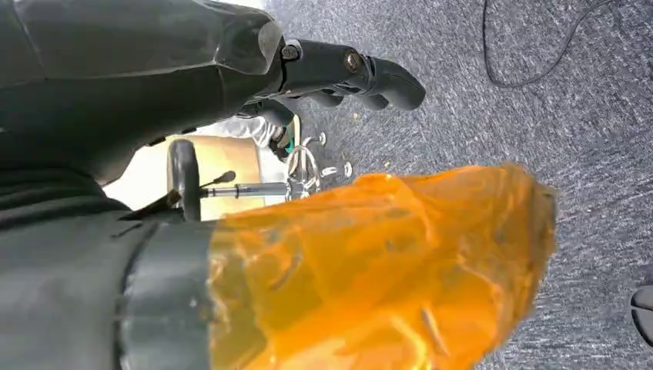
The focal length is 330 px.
From the viewpoint of this photo, the point at (x=620, y=234) is 40 centimetres away.
Measured point to point, the point at (x=620, y=234) and the point at (x=621, y=262) are 3 centimetres apart.
Looking through the camera, the point at (x=621, y=262) is about 40 centimetres away.
The estimated distance from the point at (x=622, y=278) to the point at (x=526, y=330) is 16 centimetres.
